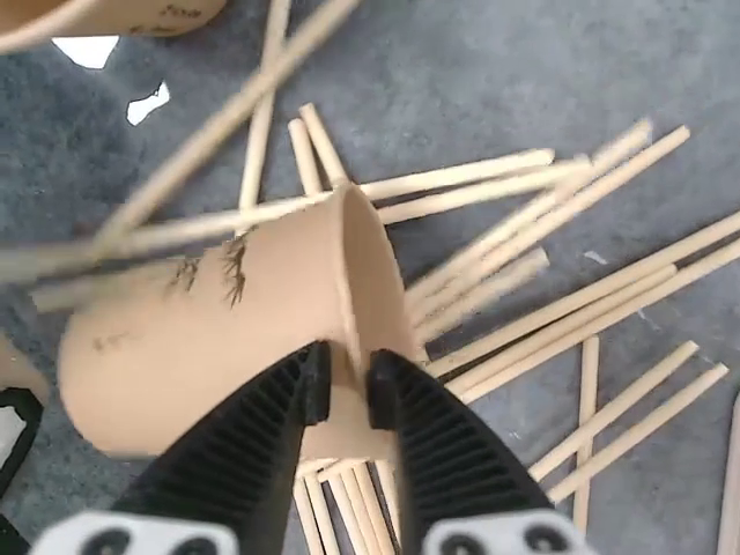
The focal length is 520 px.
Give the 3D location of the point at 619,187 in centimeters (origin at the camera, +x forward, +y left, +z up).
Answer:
(17.6, -8.0, 3.0)

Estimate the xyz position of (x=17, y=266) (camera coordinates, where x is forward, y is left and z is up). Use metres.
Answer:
(0.180, 0.125, 0.004)

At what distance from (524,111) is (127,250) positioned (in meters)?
0.140

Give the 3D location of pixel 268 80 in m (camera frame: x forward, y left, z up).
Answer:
(0.161, 0.035, 0.061)

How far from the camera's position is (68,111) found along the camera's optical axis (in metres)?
0.162

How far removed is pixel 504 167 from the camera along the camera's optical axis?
0.173 metres

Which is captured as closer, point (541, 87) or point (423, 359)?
point (541, 87)

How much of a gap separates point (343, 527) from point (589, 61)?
201mm

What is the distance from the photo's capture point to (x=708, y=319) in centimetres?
19.5

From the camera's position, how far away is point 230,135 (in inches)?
6.56

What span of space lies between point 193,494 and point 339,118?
12.0cm

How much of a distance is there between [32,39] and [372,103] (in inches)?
3.56

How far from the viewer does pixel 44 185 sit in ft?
0.558

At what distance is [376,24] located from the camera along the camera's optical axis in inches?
6.17

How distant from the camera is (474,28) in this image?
0.158 meters

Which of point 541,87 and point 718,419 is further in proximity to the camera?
point 718,419

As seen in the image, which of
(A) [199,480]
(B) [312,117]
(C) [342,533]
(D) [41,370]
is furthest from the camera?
(C) [342,533]

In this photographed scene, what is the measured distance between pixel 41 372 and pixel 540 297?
0.187 meters

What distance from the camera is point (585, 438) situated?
8.19 inches

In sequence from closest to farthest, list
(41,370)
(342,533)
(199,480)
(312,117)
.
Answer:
(199,480)
(312,117)
(41,370)
(342,533)

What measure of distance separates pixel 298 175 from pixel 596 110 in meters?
0.098

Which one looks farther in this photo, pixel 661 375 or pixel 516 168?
pixel 661 375

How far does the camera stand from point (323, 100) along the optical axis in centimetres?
16.4
